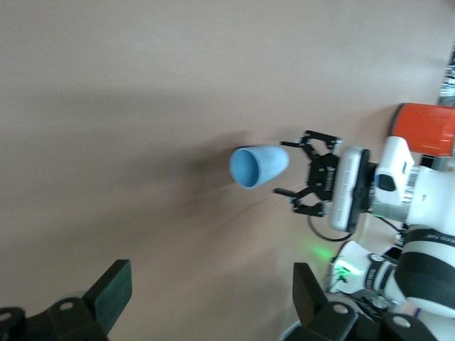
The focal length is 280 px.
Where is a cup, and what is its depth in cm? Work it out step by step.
Pixel: (257, 164)
Opposite edges: (259, 145), (259, 185)
Size in the image = 185 - 145 = 40 px
True size ≈ 7.7 cm
Distance = focal length * true size / size in the image = 280 * 7.7 / 40 = 53.9 cm
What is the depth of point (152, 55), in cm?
39.2
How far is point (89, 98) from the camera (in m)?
0.354
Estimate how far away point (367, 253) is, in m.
1.028
